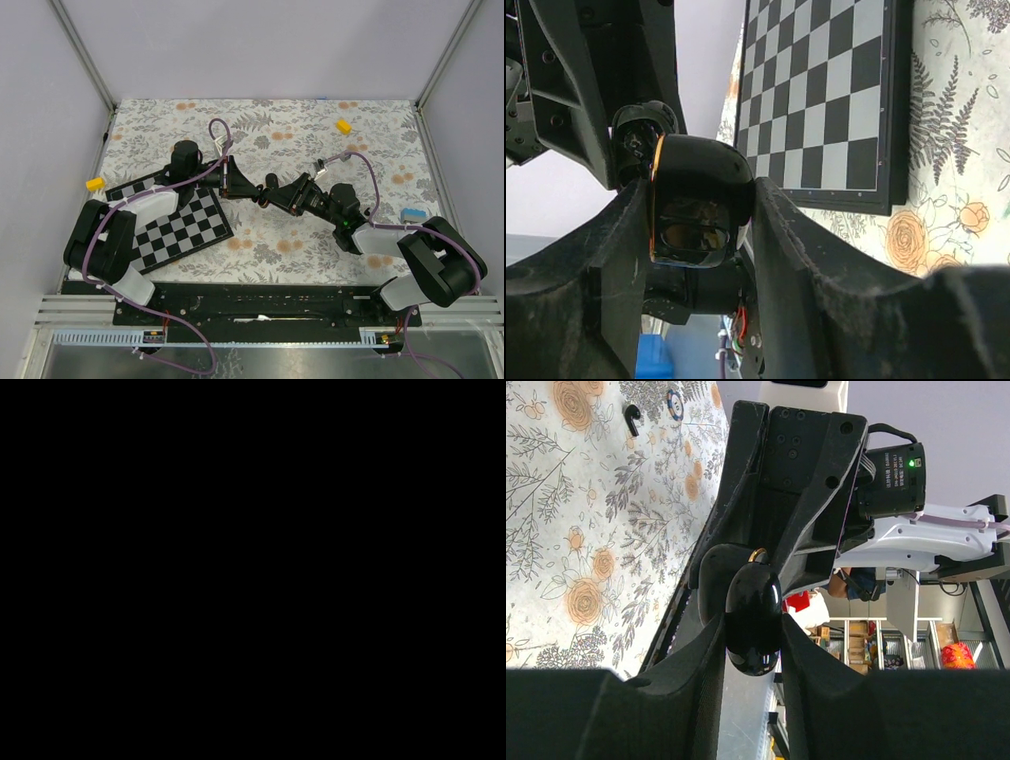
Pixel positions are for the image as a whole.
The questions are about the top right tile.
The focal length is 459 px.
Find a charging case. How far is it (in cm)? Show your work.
Position in the image: (700, 194)
Opposite edges: (698, 267), (705, 139)
Size in the image = √((705 − 698)² + (267 − 139)²) = 128 px
Real size ≈ 3.9 cm
Depth = focal length × real size ÷ size in the image = 459 × 3.9 ÷ 128 = 14.0 cm
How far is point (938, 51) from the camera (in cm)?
28.9
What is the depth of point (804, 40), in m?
0.43
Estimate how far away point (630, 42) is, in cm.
21.6
